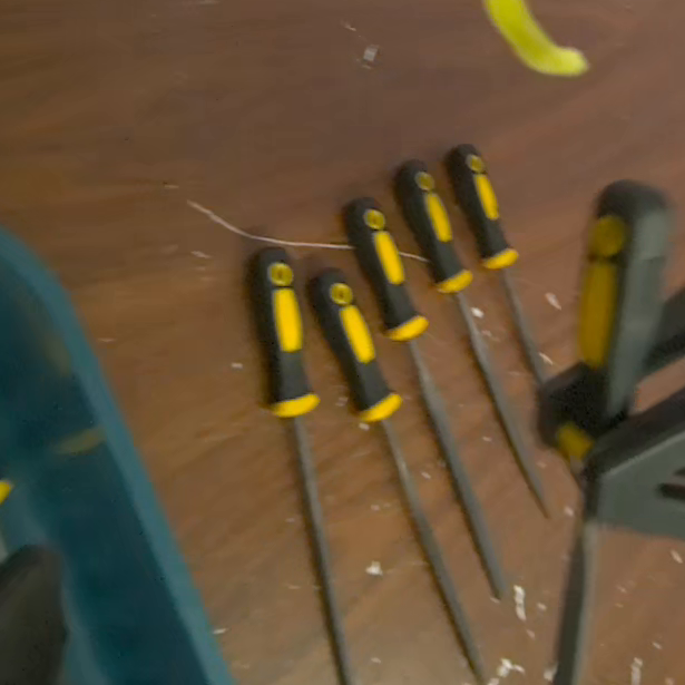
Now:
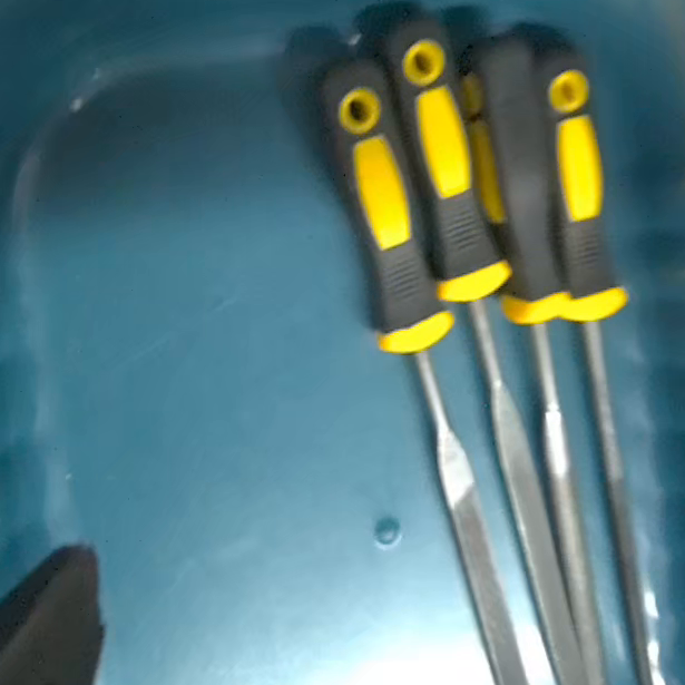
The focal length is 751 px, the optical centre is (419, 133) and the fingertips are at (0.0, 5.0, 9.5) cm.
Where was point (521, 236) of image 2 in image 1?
out of view
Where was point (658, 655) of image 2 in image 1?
out of view
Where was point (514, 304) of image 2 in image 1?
out of view
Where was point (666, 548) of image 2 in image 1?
[104, 674]
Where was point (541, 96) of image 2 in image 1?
out of view
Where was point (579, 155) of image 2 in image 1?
out of view
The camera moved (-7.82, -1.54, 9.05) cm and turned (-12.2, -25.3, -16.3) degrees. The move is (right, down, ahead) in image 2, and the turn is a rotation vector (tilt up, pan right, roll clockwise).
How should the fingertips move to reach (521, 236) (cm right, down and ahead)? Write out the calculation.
Match in image 1: out of view, so can't triangulate
Depth by eye ≈ 17.0 cm
Right of the camera = (x − centre x) × depth ÷ focal length = (521 − 419) × 17.0 ÷ 751 = 2.3 cm
Down from the camera = (y − centre y) × depth ÷ focal length = (236 − 133) × 17.0 ÷ 751 = 2.3 cm
Offset = (right, down, depth) − fingertips = (2.3, 2.3, 17.0) − (0.0, 5.0, 9.5) = (2.3, -2.7, 7.5) cm
Between the fingers? no
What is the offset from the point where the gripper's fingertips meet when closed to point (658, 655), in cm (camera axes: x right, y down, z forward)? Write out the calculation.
Match in image 1: out of view, so can't triangulate
Depth by eye ≈ 18.7 cm
Right of the camera ≈ 6.0 cm
Down from the camera ≈ 12.1 cm
Offset = (right, down, depth) − fingertips = (6.0, 12.1, 18.7) − (0.0, 5.0, 9.5) = (6.0, 7.1, 9.2) cm
Between the fingers? no
